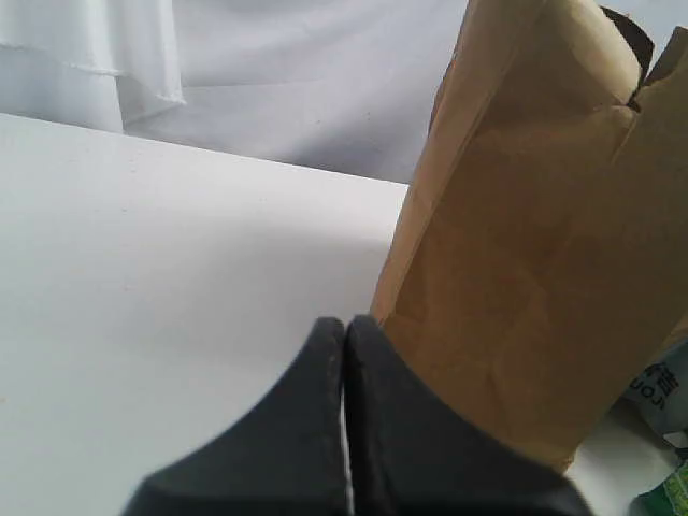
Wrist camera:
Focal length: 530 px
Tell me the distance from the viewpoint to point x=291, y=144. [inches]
about 32.7 in

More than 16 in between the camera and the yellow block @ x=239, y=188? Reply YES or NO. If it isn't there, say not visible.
not visible

